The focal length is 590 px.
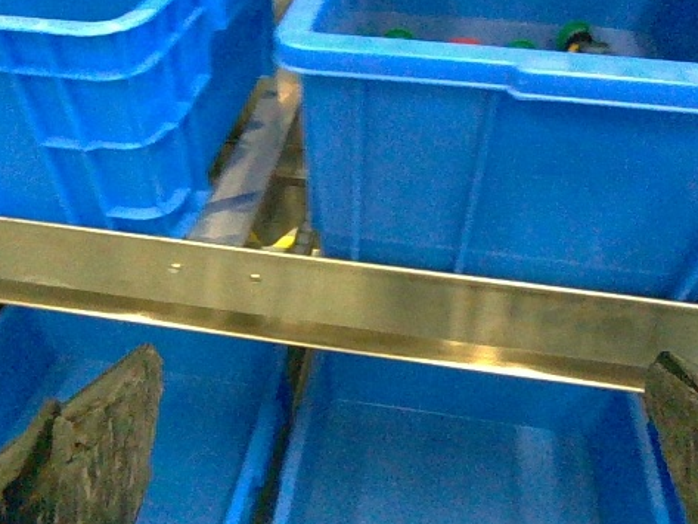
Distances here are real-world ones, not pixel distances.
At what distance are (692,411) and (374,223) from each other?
0.284 metres

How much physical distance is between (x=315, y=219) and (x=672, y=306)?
0.214 meters

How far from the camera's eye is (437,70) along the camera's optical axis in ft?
0.903

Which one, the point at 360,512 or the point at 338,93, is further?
the point at 360,512

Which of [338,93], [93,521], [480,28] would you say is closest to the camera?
[93,521]

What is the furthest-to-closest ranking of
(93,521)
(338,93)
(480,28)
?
(480,28)
(338,93)
(93,521)

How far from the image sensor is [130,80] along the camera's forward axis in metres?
0.330

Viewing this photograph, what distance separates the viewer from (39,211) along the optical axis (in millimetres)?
413

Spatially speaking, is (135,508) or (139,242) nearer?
(135,508)

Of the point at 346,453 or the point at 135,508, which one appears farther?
the point at 346,453

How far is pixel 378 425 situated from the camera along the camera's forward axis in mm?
882

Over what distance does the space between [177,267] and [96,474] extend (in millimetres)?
301

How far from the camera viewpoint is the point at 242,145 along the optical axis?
1.670ft

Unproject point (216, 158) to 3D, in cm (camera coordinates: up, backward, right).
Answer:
(8.6, -48.5, -11.0)

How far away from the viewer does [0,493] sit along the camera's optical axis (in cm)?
6.6

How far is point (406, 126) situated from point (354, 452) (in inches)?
25.61

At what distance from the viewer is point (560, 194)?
327 millimetres

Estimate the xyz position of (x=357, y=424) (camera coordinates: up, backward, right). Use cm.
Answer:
(-23.9, -88.1, 1.3)

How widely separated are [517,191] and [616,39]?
50.2 cm

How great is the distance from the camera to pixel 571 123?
290mm

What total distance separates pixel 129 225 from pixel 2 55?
0.428 ft

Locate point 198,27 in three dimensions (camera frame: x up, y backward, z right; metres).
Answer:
(0.161, -0.395, -0.103)

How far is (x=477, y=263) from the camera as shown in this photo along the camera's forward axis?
376 mm
